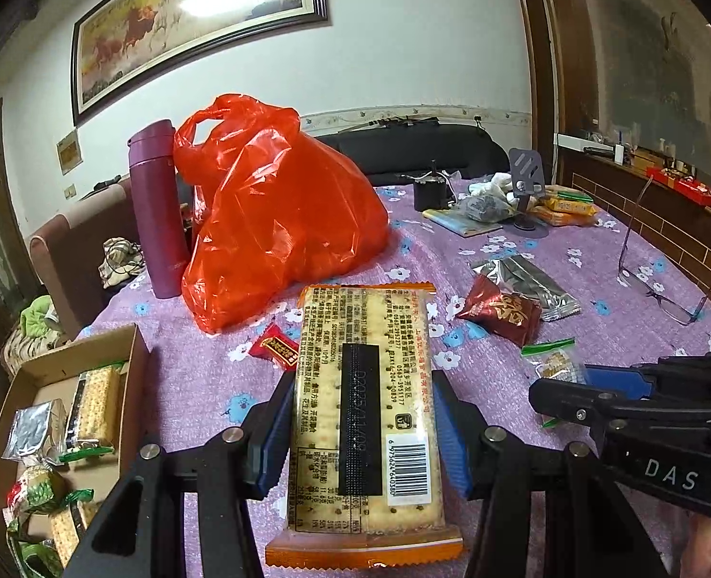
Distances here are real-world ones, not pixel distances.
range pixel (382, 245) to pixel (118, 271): 49.0 inches
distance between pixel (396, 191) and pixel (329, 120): 45.8 inches
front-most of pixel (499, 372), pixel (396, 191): Pixel (499, 372)
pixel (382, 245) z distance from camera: 14.0 inches
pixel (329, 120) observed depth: 57.1 inches
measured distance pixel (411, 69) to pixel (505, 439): 70.6 inches
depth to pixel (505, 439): 2.7 inches
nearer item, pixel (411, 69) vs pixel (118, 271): Pixel (118, 271)
